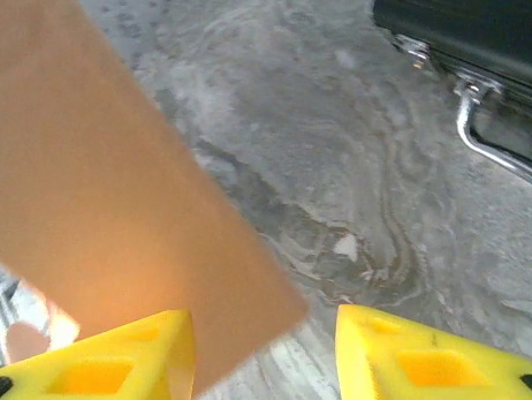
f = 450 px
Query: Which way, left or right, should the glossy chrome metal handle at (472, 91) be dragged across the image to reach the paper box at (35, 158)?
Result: Left
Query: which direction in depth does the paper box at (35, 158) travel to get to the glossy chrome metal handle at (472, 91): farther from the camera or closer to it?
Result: Farther
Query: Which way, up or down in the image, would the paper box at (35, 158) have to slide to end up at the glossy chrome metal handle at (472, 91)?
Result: Up
